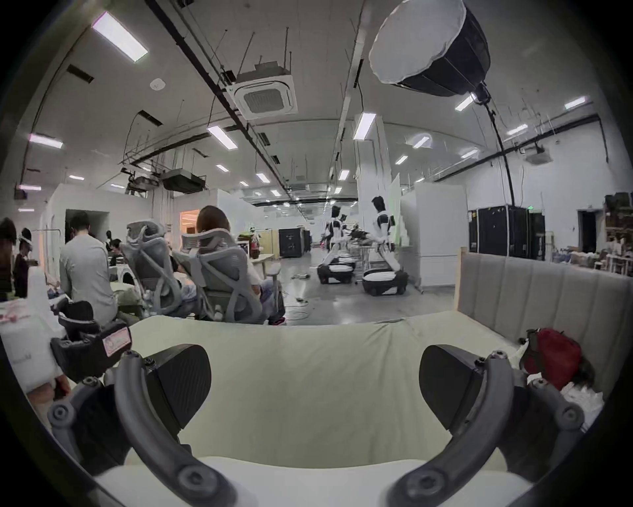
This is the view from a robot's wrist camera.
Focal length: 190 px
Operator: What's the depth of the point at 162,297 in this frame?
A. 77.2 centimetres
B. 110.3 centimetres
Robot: B. 110.3 centimetres
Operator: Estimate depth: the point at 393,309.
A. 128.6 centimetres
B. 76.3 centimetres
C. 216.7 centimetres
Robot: C. 216.7 centimetres
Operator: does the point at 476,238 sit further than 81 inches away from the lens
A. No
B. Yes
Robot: B. Yes
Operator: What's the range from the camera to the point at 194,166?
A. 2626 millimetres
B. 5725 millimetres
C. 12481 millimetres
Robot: B. 5725 millimetres
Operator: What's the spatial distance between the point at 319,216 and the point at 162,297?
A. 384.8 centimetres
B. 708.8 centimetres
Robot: B. 708.8 centimetres
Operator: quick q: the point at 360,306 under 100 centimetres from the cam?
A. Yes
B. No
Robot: B. No
